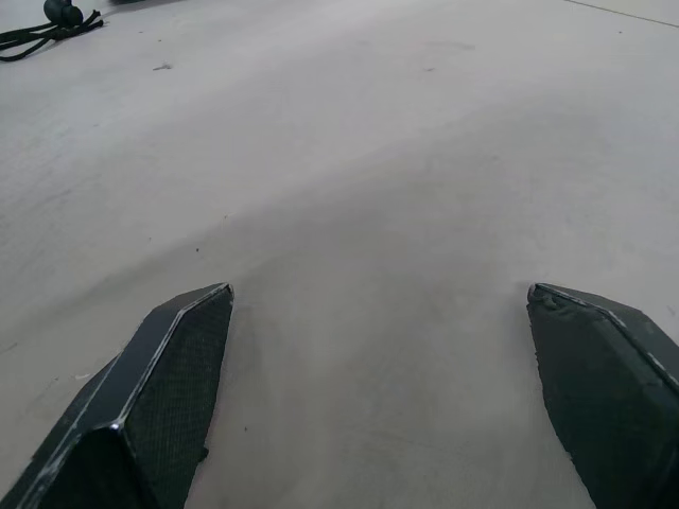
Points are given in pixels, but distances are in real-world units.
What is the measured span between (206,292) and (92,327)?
0.158 feet

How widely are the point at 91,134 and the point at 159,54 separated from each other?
8.1 centimetres

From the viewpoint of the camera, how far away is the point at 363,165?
0.476 feet

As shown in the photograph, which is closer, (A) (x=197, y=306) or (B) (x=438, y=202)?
(A) (x=197, y=306)

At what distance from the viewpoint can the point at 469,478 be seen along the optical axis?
3.18 inches

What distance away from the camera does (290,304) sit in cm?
10.9

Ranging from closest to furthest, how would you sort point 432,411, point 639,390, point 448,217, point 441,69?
point 639,390 → point 432,411 → point 448,217 → point 441,69

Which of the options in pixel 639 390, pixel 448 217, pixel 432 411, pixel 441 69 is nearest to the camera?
pixel 639 390

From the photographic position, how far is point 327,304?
108mm

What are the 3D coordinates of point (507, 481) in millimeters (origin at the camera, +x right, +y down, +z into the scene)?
(34, 44, 80)

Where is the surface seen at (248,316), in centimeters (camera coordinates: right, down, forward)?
(-2.2, 1.6, 10.8)

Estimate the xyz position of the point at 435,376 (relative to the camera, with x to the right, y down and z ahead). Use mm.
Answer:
(23, 27, 94)

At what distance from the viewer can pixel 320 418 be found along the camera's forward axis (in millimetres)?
90

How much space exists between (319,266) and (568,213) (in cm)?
7.5

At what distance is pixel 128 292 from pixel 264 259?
0.130 ft

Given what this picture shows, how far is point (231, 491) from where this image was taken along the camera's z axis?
0.082 meters

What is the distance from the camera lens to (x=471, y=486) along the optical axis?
8.0 centimetres

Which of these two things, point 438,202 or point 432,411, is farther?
point 438,202

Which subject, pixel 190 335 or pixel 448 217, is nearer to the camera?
pixel 190 335

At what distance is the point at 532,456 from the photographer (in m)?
0.082

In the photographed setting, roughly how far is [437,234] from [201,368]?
75 millimetres

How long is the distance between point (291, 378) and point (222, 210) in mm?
65

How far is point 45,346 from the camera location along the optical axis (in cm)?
10.8
